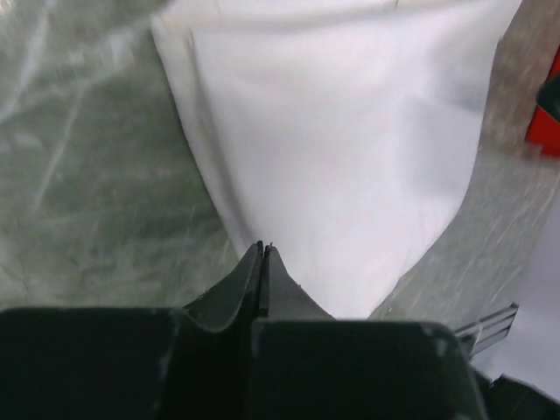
Prompt: Is the point at (178,204) further away from the camera than the point at (508,340)? (yes/no)
Response: no

Prompt: In the actual world, the point at (434,309) is how far from the point at (178,204)? Reply in plain English.
Response: distance from the point at (434,309) to the point at (178,204) is roughly 15.1 inches

Prompt: Which is nearer in depth, the point at (543,24) or the point at (196,160)? Reply in plain English.
Response: Measured from the camera, the closer of the point at (543,24) and the point at (196,160) is the point at (196,160).

Prompt: Which one is deeper in the image, the point at (434,309) or the point at (442,174)? Reply in plain English.
Response: Between the point at (442,174) and the point at (434,309), the more distant from the lens is the point at (434,309).

Prompt: I need the actual distance from the point at (196,160) to the point at (508,340), not the on-screen one. Reply in plain English.
Response: The distance from the point at (196,160) to the point at (508,340) is 30.4 inches.

Prompt: The point at (188,23) — depth? Reply in plain English.
Response: The camera is separated from the point at (188,23) by 6.4 inches.

Prompt: how far is it the point at (442,174) to the point at (543,24)
Reply in plain English.
Response: In the real scene, the point at (442,174) and the point at (543,24) are separated by 9.0 inches, point to point.

